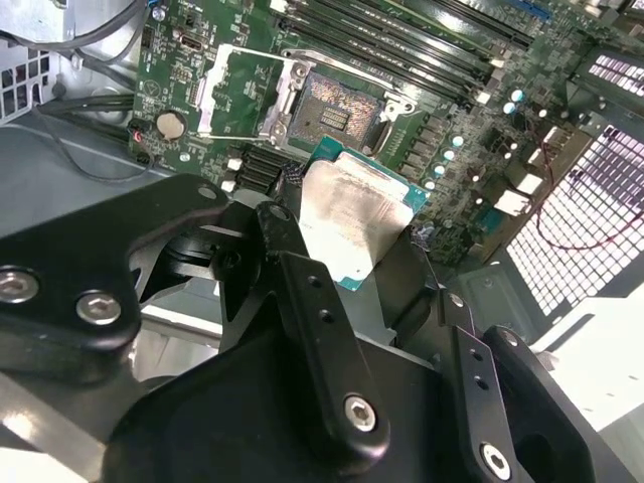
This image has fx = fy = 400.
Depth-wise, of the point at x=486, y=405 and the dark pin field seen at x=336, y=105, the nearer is the point at x=486, y=405.
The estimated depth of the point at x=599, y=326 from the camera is 0.226 metres.
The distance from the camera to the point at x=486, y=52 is 0.261 metres.
